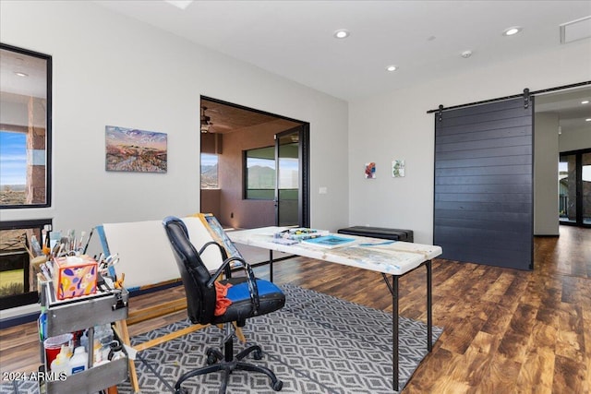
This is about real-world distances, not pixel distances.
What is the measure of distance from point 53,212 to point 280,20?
307 centimetres

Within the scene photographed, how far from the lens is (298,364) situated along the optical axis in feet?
6.88

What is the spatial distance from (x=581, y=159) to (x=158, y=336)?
39.8ft

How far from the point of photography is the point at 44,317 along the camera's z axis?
4.00 feet

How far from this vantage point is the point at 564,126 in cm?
869

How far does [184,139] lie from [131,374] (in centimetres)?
267

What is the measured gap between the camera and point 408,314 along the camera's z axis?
2947mm

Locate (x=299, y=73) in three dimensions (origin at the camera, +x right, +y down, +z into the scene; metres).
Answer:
(0.07, -2.04, 4.90)

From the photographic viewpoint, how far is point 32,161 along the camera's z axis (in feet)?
9.05

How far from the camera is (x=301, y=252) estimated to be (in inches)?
87.0

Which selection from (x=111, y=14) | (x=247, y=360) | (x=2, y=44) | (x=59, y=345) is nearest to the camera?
(x=59, y=345)

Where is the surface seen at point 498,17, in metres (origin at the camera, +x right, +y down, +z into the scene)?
(2.27, -2.00, 3.32)

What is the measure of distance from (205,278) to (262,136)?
714 centimetres

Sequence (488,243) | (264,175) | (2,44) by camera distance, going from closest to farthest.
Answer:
(2,44) → (488,243) → (264,175)

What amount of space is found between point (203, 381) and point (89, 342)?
0.86m

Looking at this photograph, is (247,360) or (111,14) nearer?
(247,360)

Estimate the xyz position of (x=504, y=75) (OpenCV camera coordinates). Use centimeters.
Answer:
(323, -188, 459)

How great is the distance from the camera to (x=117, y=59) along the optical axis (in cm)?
320

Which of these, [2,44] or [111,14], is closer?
[2,44]

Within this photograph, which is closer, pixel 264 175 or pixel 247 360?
pixel 247 360

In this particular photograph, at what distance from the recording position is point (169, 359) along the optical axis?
2168mm

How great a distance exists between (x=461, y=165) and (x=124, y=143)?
4.99 m

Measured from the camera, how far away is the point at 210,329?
8.59 feet
